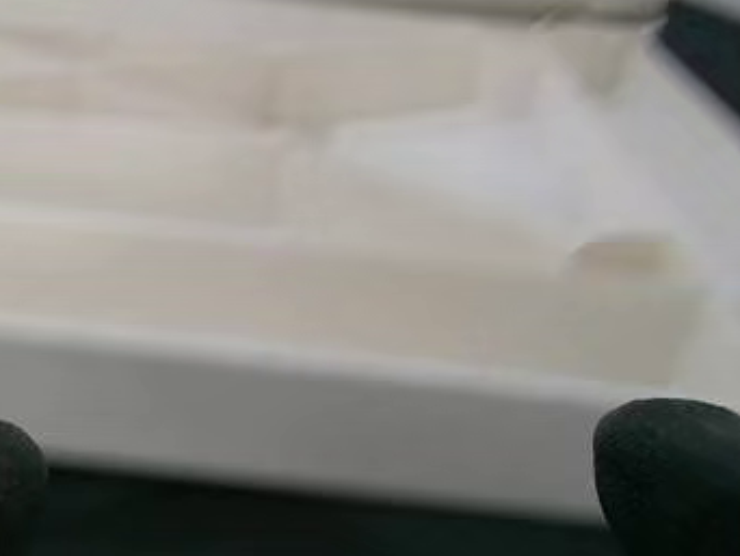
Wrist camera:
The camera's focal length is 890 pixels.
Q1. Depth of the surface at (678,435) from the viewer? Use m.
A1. 0.090 metres.

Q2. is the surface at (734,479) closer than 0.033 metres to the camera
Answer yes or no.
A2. No.

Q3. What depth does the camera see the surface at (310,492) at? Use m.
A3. 0.197 metres.

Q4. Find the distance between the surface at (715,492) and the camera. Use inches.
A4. 3.2 inches.

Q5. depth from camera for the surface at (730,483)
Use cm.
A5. 8.1 centimetres.

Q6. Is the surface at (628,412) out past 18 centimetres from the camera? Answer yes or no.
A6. No.

